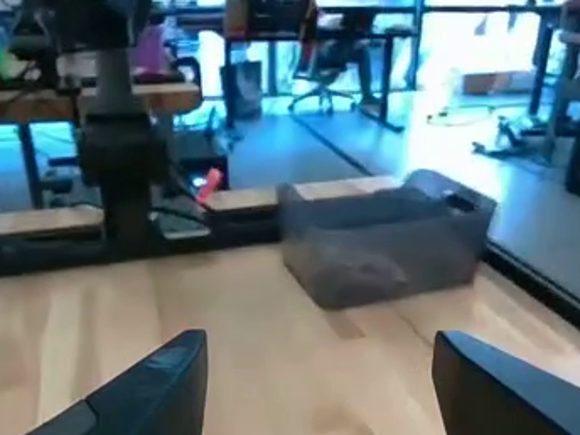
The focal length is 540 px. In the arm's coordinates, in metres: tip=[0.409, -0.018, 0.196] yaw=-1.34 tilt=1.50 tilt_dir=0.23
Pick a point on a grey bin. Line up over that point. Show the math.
Grey bin: at (383, 248)
Spot straight below the gripper: below the image
Offset right in the image ≈ 0.076 m
Offset up in the image ≈ 0.362 m
Image right, in the arm's axes = (cos(yaw), sin(yaw)) = (cos(-1.34), sin(-1.34)) = (0.229, -0.973)
Image up, in the arm's axes = (-sin(yaw), cos(yaw)) = (0.973, 0.229)
Move = offset right × image right + offset up × image up = 0.076 × (0.229, -0.973) + 0.362 × (0.973, 0.229) = (0.370, 0.009) m
Target = tip + move = (0.409, -0.018) + (0.370, 0.009) = (0.779, -0.009) m
Distance to move = √(0.370² + 0.009²) = 0.370 m
Lined up to begin with (within 0.02 m)? 0.370 ≥ 0.02, so no
